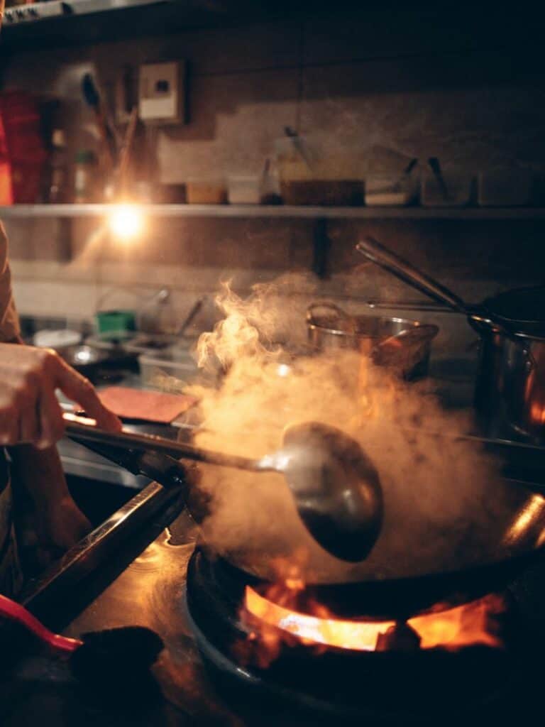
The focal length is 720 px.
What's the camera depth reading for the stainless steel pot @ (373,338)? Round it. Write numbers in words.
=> four feet
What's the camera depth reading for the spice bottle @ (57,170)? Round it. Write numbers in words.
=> five feet
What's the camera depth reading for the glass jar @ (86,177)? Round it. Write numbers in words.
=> five feet
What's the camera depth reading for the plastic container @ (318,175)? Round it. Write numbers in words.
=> four feet
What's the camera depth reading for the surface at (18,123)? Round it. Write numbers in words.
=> five feet
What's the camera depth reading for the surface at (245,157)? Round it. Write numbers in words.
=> five feet
